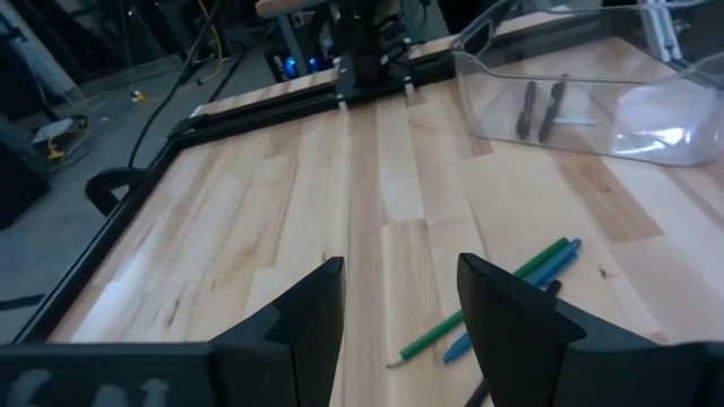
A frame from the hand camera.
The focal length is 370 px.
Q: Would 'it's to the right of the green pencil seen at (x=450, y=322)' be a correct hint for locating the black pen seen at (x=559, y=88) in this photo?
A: Yes.
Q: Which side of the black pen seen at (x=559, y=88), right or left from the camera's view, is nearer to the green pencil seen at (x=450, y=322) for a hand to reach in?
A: Left.
